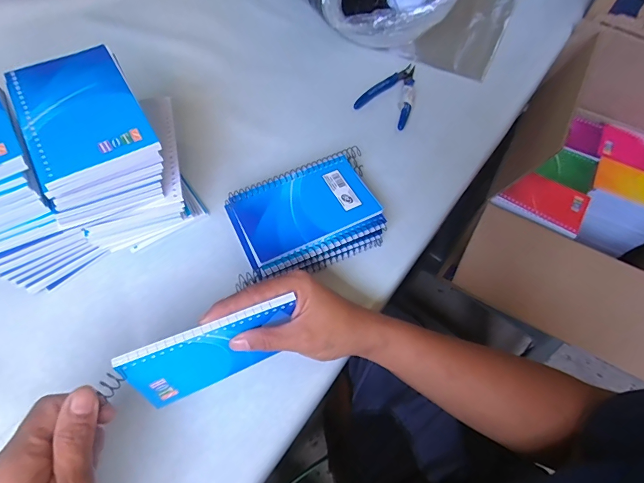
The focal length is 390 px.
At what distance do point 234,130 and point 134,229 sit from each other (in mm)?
187

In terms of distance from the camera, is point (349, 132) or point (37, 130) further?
point (349, 132)

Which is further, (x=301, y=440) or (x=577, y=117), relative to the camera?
(x=301, y=440)

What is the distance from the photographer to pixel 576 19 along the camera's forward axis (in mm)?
612

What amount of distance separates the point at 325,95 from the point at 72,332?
392 millimetres

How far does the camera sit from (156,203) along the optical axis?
336 mm

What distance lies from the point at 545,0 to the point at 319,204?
2.247 ft

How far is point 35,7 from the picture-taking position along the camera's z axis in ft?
1.93

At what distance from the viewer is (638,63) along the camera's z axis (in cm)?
59.2

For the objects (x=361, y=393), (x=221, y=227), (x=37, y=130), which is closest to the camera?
(x=37, y=130)

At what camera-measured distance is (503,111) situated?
1.778ft

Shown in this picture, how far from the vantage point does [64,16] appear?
58.7cm

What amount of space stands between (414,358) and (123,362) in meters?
0.21

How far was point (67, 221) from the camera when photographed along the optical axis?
12.36 inches

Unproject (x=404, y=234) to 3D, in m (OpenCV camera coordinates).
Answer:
(0.090, -0.007, 0.422)

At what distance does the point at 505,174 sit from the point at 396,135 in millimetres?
298

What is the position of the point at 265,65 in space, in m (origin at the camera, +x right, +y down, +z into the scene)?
(-0.077, -0.240, 0.531)

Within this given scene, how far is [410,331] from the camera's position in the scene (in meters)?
0.32

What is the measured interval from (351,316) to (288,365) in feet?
0.25

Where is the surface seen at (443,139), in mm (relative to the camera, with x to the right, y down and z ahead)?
(160, -134, 508)

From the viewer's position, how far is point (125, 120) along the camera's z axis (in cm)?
29.7

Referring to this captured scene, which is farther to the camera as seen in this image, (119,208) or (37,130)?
(119,208)

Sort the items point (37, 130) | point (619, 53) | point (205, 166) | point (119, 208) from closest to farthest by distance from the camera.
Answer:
point (37, 130)
point (119, 208)
point (205, 166)
point (619, 53)
